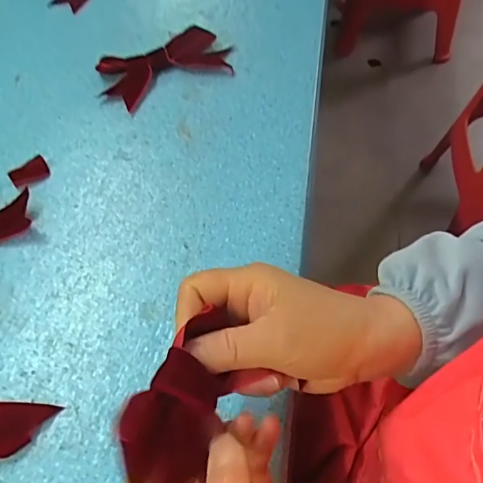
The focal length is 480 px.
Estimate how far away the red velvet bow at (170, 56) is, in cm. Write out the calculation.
Endpoints: (100, 95), (231, 49)
Physical size ≈ 14.7 cm
Size in the image = sqrt((231 - 100)^2 + (95 - 49)^2) = 139 px
Depth = focal length * physical size / size in the image = 480 * 14.7 / 139 = 50.8 cm
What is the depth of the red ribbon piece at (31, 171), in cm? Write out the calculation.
Endpoints: (12, 183), (46, 163)
Physical size ≈ 3.6 cm
Size in the image = sqrt((46 - 12)^2 + (183 - 163)^2) = 39 px
Depth = focal length * physical size / size in the image = 480 * 3.6 / 39 = 44.3 cm
